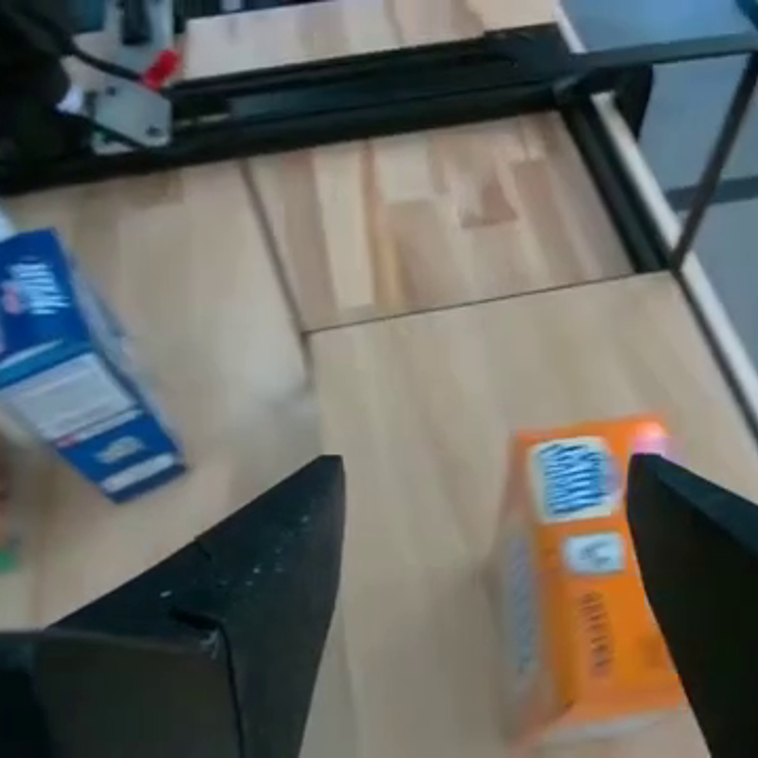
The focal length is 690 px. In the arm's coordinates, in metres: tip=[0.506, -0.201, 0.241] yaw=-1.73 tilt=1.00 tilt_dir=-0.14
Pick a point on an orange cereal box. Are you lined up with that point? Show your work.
Orange cereal box: pixel (586, 569)
Spot straight below the gripper: (482, 719)
Error right in the picture: about 0.022 m
Error up in the picture: about 0.010 m
Picture right, in the arm's axes = (cos(yaw), sin(yaw)) = (cos(-1.73), sin(-1.73)) = (-0.159, -0.987)
Picture up, in the arm's axes = (-sin(yaw), cos(yaw)) = (0.987, -0.159)
Move = error right * picture right + error up * picture up = 0.022 * (-0.159, -0.987) + 0.010 * (0.987, -0.159) = (0.006, -0.023) m
New position = tip + move = (0.506, -0.201) + (0.006, -0.023) = (0.512, -0.224) m
Distance to move = sqrt(0.006^2 + (-0.023)^2) = 0.024 m
Lined up (within 0.02 m)? 0.024 >= 0.02, so no
